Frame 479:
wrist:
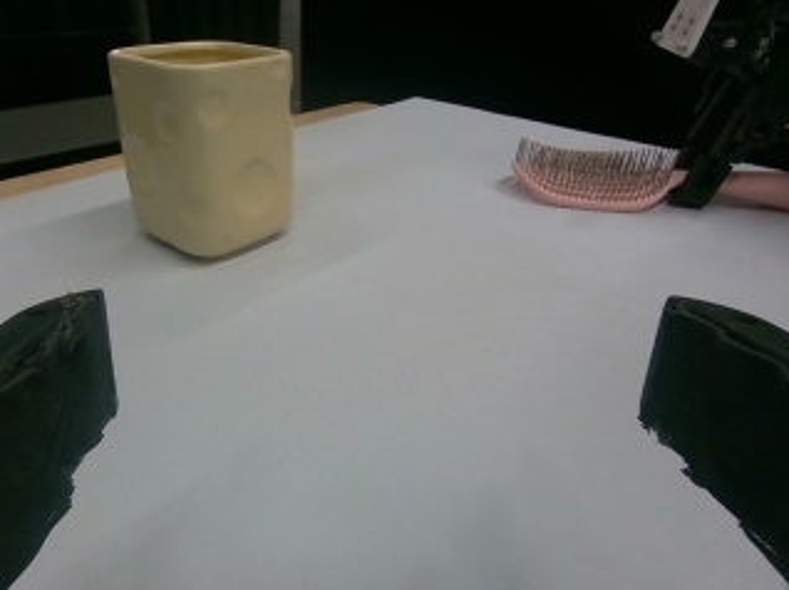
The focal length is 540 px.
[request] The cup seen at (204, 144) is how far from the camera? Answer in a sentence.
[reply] Its depth is about 10.9 inches.
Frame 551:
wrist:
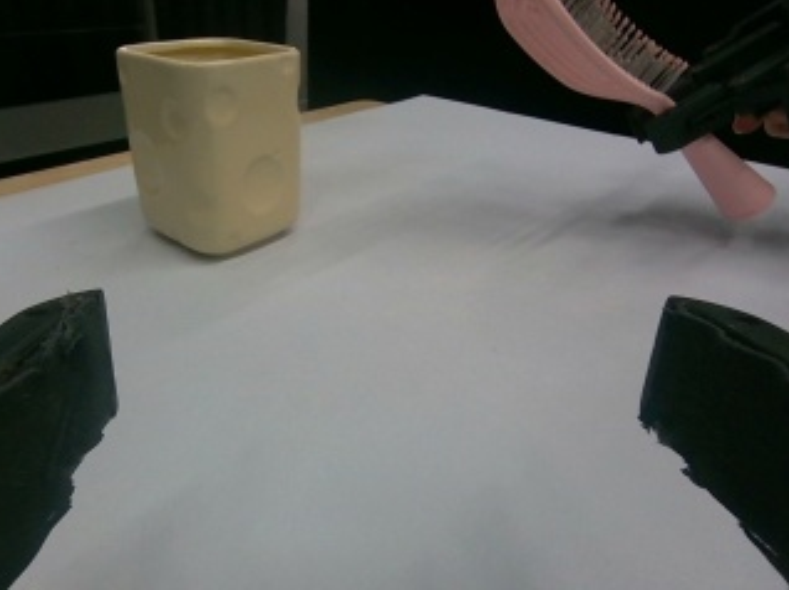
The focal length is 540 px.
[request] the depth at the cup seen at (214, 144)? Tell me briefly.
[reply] Roughly 10.9 inches.
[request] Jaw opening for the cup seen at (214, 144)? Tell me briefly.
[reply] Close to 3.8 inches.
